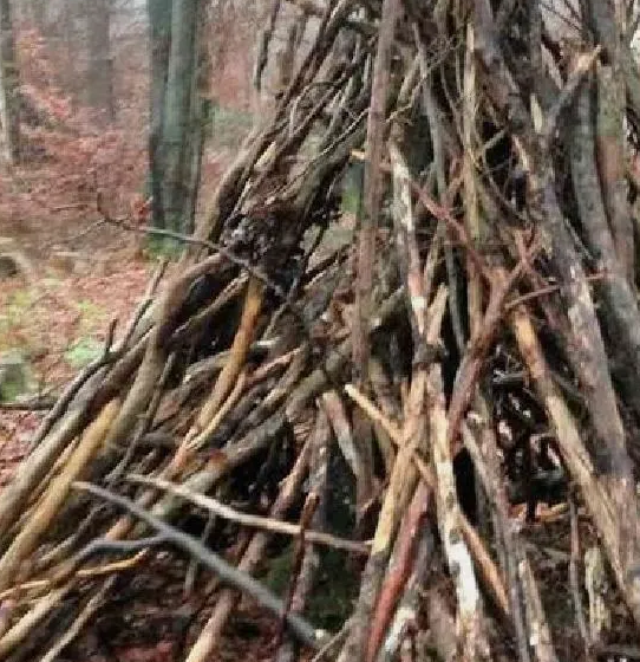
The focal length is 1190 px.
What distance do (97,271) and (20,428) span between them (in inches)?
187

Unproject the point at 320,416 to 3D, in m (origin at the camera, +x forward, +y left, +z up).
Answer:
(4.14, -0.01, -0.30)

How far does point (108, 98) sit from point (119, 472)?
16467 millimetres

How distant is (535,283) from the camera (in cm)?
386

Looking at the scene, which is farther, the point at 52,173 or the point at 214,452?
the point at 52,173

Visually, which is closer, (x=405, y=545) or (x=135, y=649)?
(x=405, y=545)

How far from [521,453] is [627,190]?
1095 millimetres

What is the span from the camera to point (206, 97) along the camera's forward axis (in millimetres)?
12670

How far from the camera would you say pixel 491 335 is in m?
3.76

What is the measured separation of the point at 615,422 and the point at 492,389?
64 cm

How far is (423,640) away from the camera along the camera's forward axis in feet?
11.8

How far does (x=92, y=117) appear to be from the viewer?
19.8 meters

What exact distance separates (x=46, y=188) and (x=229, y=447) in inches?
479

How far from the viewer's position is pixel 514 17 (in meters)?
4.23

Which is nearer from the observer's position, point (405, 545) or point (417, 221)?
point (405, 545)

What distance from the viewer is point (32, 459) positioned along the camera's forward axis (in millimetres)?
4423

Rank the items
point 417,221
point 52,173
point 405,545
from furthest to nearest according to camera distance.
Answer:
point 52,173 → point 417,221 → point 405,545

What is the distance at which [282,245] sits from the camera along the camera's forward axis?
178 inches

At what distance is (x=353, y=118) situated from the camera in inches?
178

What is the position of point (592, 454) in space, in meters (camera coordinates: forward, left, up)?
(3.77, -0.88, -0.40)

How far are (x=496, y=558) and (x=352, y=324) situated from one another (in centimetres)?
93

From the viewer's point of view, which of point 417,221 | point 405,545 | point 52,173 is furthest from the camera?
point 52,173

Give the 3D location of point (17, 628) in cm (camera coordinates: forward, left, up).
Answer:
(415, 101, -100)
